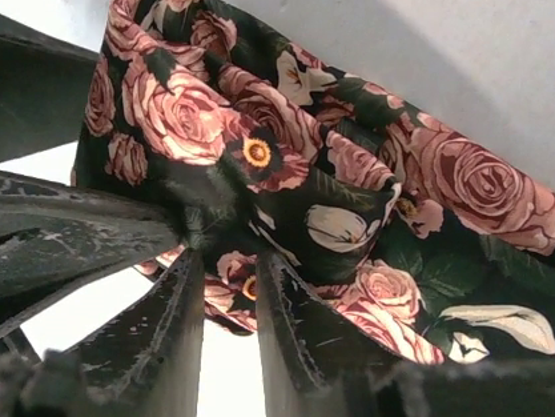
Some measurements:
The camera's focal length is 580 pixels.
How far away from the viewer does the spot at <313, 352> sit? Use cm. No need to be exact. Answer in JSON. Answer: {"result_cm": 8}
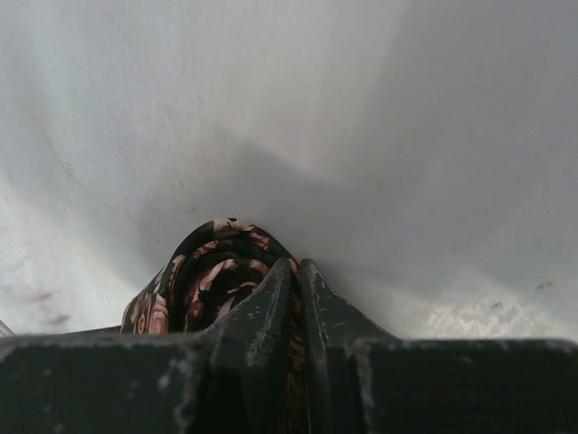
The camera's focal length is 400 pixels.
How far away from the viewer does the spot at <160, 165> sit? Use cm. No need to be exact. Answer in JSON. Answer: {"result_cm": 17}
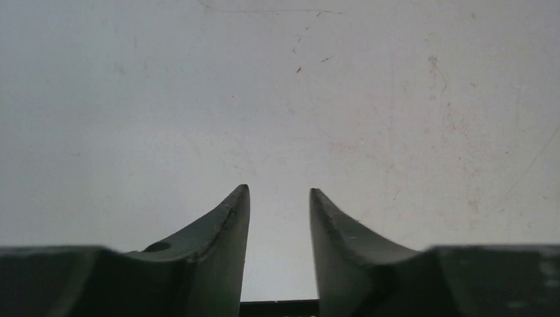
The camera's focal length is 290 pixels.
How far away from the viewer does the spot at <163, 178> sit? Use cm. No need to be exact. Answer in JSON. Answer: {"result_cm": 29}
